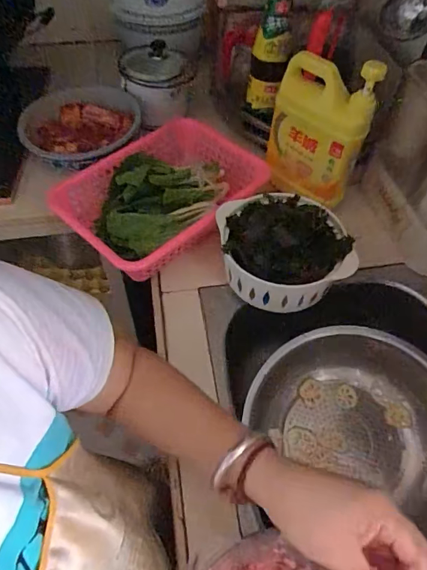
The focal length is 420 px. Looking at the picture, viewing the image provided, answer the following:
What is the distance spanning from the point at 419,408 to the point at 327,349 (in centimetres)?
15.4

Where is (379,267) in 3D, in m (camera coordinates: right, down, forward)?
(0.271, -0.028, 0.691)

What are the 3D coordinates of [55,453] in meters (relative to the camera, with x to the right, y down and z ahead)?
(-0.110, 0.117, 0.295)

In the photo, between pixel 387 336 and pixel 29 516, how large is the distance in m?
0.52

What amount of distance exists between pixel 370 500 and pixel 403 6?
0.54 meters

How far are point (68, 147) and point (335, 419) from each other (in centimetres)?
63.8

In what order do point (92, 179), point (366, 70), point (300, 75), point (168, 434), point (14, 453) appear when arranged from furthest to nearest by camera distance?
point (92, 179), point (300, 75), point (366, 70), point (168, 434), point (14, 453)

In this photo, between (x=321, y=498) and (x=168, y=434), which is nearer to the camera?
(x=321, y=498)

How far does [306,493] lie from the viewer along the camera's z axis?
0.30 meters

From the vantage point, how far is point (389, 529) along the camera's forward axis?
278 mm

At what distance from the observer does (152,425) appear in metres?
0.40

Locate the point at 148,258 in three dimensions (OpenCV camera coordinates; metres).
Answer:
(-0.088, -0.036, 0.569)

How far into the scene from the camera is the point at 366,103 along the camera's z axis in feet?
1.88

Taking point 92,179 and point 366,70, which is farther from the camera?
point 92,179

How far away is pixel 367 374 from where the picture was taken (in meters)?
0.65

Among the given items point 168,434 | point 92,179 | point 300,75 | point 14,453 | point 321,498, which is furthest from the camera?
point 92,179

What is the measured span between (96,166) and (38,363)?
49.0cm

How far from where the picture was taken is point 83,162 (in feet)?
2.35

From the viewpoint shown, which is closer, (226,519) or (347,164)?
(226,519)

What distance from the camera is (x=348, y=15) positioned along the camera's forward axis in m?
0.69

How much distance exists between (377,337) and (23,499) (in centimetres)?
51.6

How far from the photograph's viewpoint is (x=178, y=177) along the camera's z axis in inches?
27.05

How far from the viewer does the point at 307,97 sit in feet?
2.04
